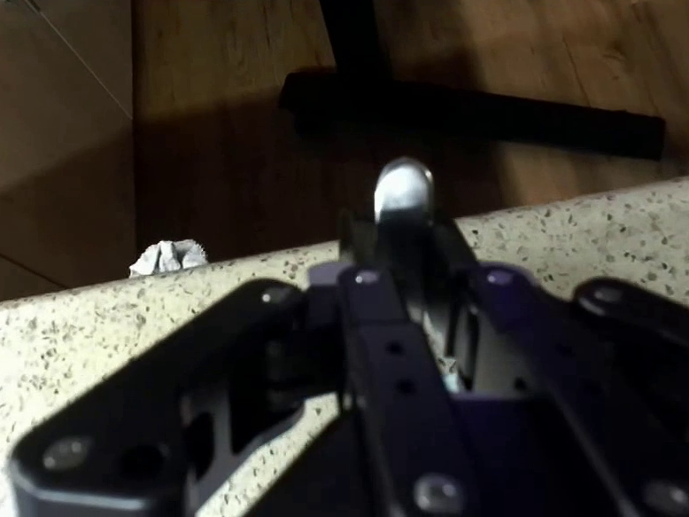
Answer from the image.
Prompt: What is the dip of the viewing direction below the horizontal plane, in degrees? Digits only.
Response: 70

